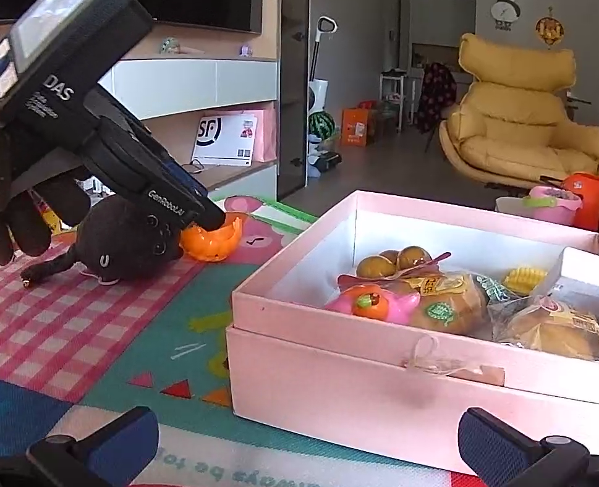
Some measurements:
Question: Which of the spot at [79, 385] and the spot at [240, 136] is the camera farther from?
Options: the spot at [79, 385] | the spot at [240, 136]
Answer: the spot at [240, 136]

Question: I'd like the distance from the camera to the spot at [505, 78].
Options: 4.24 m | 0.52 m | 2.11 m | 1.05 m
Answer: 2.11 m

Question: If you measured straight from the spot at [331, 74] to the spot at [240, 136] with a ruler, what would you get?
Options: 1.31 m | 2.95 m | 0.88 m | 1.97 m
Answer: 1.97 m

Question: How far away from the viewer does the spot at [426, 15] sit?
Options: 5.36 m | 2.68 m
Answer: 5.36 m

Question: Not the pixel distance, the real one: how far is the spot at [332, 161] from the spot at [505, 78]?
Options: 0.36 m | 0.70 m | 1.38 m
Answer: 1.38 m

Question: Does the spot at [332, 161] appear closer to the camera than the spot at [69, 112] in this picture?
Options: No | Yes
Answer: No

